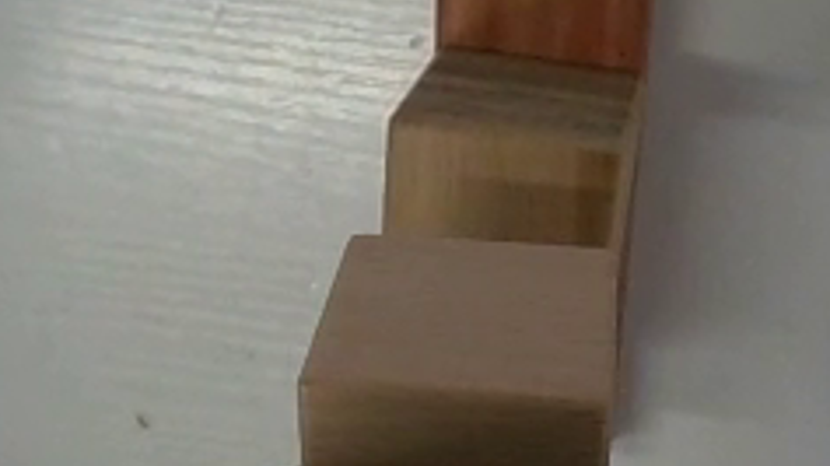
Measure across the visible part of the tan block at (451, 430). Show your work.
True size ≈ 2.9 cm
Edge pixels: (303, 420), (607, 441)
Apparent size = sqrt((607 - 303)^2 + (441 - 420)^2) = 305 px
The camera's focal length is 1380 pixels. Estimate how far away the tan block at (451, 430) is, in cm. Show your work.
Depth = focal length * true size / apparent size = 1380 * 2.9 / 305 = 13.1 cm
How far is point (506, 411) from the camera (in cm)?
13.1
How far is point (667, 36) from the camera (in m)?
0.205
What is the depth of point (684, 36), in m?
0.204
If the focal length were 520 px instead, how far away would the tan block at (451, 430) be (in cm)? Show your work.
Depth = focal length * true size / apparent size = 520 * 2.9 / 305 = 4.9 cm
